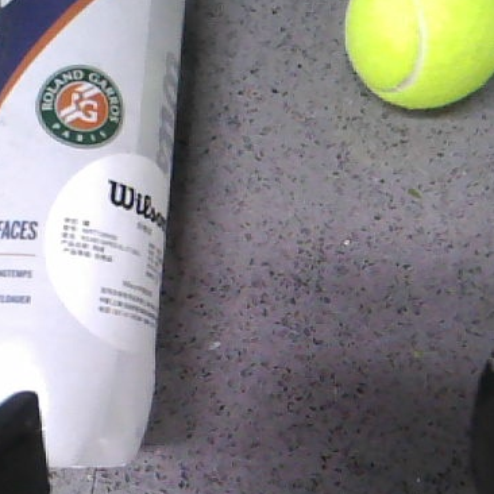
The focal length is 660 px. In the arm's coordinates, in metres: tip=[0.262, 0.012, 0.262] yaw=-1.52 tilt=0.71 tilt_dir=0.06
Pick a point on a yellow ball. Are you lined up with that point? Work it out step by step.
Yellow ball: at (429, 24)
Going straight down, the gripper lands at: (269, 467)
Error right in the image ≈ 0.065 m
Error up in the image ≈ 0.154 m
Image right, in the arm's axes = (cos(yaw), sin(yaw)) = (cos(-1.52), sin(-1.52)) = (0.051, -0.999)
Image up, in the arm's axes = (-sin(yaw), cos(yaw)) = (0.999, 0.051)
Move = error right · image right + error up · image up = 0.065 · (0.051, -0.999) + 0.154 · (0.999, 0.051) = (0.157, -0.057) m
Target = tip + move = (0.262, 0.012) + (0.157, -0.057) = (0.419, -0.045) m
Distance to move = √(0.157² + (-0.057)²) = 0.167 m
Lined up (within 0.02 m)? 0.167 ≥ 0.02, so no
